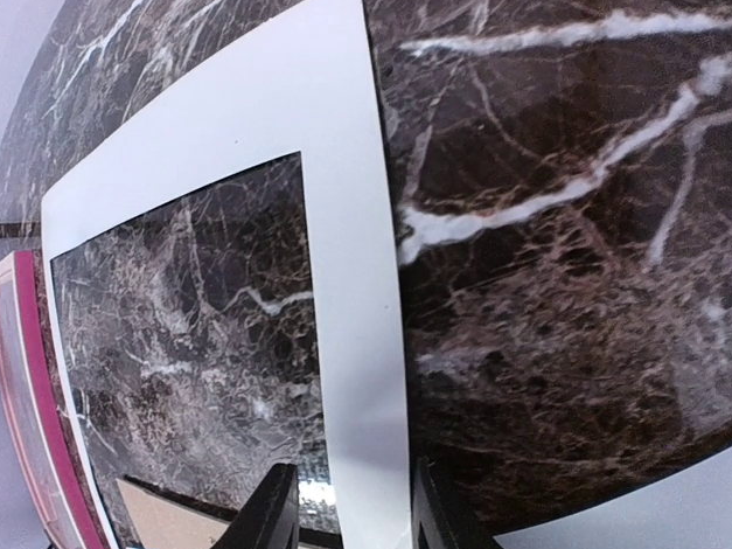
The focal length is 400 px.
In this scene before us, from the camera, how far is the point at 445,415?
0.303 feet

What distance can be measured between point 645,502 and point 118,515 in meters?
0.324

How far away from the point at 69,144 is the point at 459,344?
26.8 centimetres

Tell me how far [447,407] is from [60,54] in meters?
0.374

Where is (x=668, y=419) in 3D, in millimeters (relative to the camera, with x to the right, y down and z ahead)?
(65, 31, 65)

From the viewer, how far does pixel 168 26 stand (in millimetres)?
141

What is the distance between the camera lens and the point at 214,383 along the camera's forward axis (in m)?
0.136

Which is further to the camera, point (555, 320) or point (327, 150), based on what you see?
point (327, 150)

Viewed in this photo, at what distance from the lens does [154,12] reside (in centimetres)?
14.8

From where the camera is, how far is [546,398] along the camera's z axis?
8.0 centimetres

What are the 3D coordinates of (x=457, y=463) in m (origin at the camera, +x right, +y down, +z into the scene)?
(0.023, 0.047, 0.091)

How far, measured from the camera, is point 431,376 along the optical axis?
0.094 metres

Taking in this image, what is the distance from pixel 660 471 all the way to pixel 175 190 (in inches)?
6.92

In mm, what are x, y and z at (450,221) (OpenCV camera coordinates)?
(19, -12, 89)

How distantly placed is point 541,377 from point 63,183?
28.9 centimetres

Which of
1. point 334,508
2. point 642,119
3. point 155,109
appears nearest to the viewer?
point 642,119

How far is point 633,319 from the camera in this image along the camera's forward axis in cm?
6.9

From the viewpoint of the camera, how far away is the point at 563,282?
0.252ft

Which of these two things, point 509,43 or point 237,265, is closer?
point 509,43

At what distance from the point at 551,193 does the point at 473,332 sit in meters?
0.035

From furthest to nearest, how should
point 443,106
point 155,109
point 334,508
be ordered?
point 155,109
point 334,508
point 443,106

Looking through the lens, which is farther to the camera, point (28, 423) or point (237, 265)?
point (28, 423)

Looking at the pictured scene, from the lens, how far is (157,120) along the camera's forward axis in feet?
0.477
